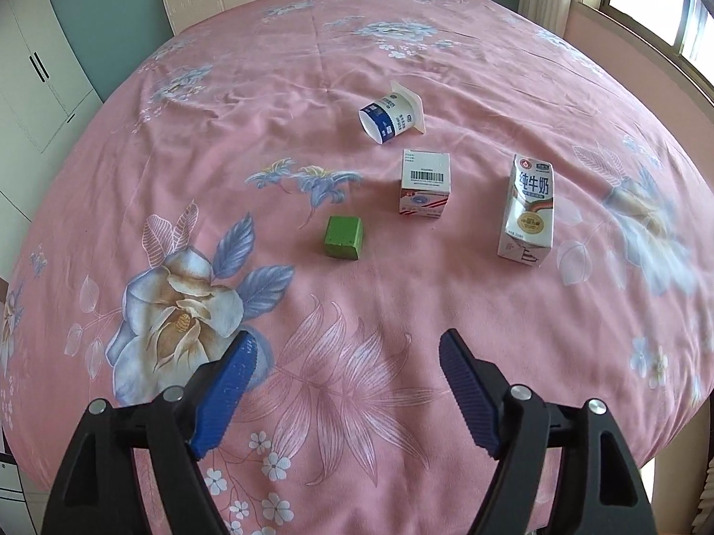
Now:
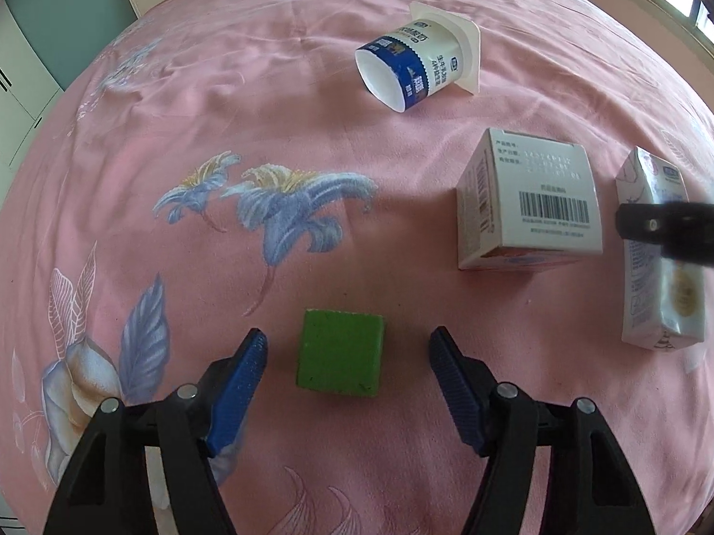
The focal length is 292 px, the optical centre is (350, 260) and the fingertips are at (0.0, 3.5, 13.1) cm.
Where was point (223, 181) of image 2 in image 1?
[288, 171]
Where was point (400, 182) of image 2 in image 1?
[375, 176]
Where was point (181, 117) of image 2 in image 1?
[251, 134]
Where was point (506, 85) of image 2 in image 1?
[447, 126]
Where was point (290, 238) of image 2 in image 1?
[323, 196]
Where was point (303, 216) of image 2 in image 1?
[329, 188]
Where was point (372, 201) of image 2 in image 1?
[361, 183]
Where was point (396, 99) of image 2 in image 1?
[377, 137]
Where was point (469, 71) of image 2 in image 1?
[419, 122]
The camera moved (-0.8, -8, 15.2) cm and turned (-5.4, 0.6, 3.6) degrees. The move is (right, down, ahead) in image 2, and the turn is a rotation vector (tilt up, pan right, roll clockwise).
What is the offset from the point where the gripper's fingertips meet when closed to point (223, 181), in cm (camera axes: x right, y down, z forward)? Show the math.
In image 1: (288, 171)
Lens distortion: too large to triangulate
Estimated depth ≈ 15.6 cm
Right of the camera ≈ -7.5 cm
Down from the camera ≈ -4.6 cm
From the fingertips = (right, down, depth) - fingertips = (-7.5, -4.6, 15.6) - (0.0, 3.5, 13.1) = (-7.5, -8.1, 2.5) cm
Between the fingers? no
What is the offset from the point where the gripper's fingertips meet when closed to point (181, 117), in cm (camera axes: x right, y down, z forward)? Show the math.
In image 1: (251, 134)
Lens distortion: too large to triangulate
Estimated depth ≈ 19.9 cm
Right of the camera ≈ -14.6 cm
Down from the camera ≈ -12.3 cm
From the fingertips = (right, down, depth) - fingertips = (-14.6, -12.3, 19.9) - (0.0, 3.5, 13.1) = (-14.6, -15.8, 6.8) cm
Between the fingers? no
